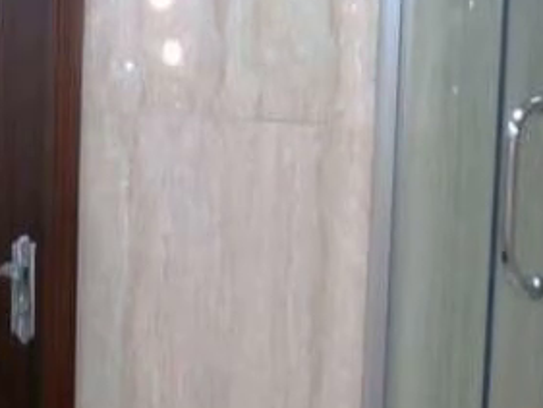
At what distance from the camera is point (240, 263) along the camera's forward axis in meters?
1.079

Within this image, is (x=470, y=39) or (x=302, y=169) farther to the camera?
(x=302, y=169)

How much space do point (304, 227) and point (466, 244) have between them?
0.322 meters

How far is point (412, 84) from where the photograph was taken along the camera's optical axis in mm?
1088

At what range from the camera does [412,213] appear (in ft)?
3.419

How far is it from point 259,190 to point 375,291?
9.36 inches

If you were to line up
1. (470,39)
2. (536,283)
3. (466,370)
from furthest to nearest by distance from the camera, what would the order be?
1. (470,39)
2. (466,370)
3. (536,283)

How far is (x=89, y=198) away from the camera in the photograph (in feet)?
3.407

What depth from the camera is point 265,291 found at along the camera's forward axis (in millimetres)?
1085

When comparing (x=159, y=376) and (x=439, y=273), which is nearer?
(x=439, y=273)

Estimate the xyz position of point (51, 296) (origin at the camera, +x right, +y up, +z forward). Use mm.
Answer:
(-367, -114, 1008)

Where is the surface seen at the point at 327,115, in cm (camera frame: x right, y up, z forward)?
(9.4, 11.3, 111.6)

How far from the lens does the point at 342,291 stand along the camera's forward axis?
1.108 m

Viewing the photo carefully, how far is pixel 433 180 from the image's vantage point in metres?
0.982

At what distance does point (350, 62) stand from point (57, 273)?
0.570 m

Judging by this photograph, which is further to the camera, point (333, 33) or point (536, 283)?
point (333, 33)

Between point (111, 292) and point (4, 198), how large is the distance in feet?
0.835

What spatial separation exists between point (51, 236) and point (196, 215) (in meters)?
0.244

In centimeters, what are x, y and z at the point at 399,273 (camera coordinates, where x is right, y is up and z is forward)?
(20.9, -8.8, 106.0)

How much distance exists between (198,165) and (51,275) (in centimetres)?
28.3

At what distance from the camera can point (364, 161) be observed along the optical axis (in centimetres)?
112.2

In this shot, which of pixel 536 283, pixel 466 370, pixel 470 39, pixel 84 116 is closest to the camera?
pixel 536 283

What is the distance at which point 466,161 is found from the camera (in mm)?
877
